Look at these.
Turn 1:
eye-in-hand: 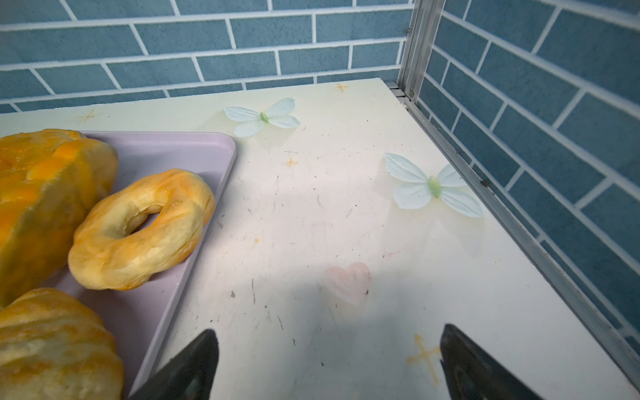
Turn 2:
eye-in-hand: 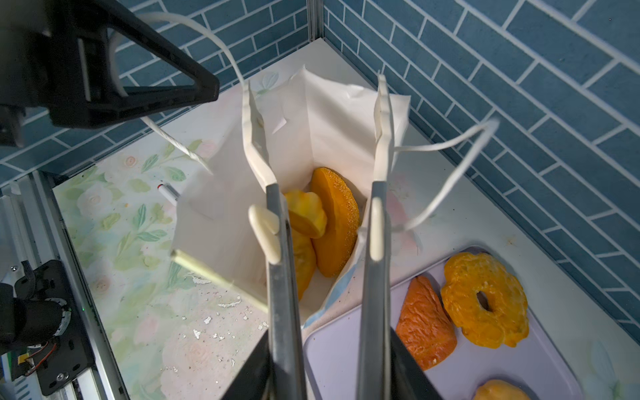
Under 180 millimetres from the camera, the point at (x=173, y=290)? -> nope
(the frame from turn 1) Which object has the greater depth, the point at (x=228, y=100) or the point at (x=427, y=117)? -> the point at (x=427, y=117)
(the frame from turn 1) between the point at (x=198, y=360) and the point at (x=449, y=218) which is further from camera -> the point at (x=449, y=218)
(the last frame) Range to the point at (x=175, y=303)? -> 401 millimetres
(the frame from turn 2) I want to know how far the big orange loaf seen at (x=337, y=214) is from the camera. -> 320 millimetres
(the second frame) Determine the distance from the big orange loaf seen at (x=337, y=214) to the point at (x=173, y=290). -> 333 millimetres
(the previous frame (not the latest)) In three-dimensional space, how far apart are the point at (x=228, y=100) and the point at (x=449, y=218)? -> 346 millimetres
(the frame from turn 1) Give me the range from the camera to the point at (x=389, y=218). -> 216 millimetres
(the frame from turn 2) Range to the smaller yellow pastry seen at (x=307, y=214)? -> 307 millimetres
